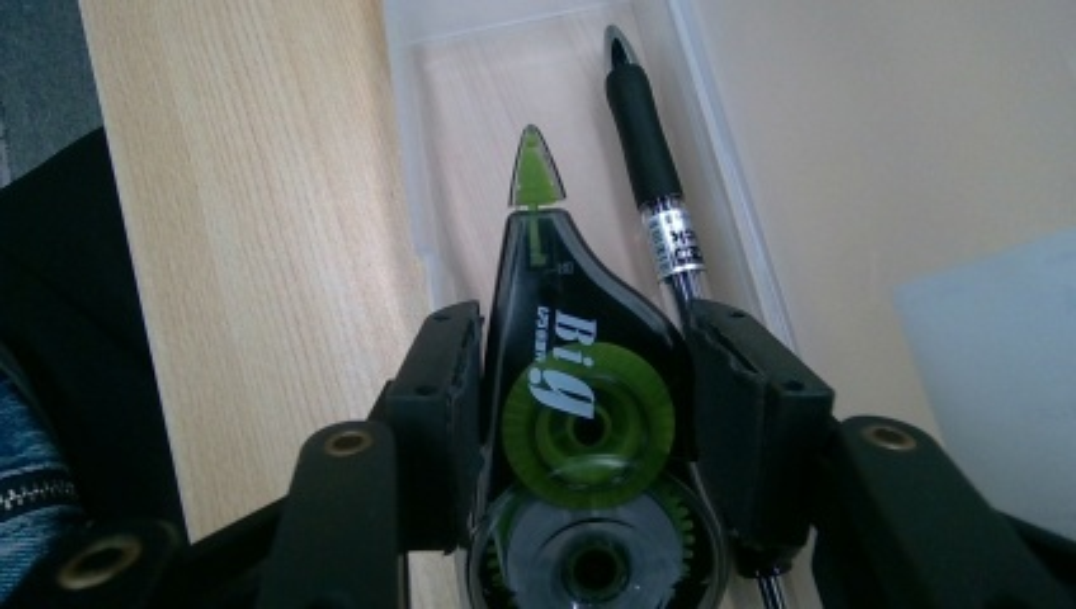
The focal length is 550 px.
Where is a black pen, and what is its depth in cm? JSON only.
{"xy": [648, 158], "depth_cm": 13.8}
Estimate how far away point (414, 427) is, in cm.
7.2
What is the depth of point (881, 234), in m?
0.140
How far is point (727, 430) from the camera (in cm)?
8.1
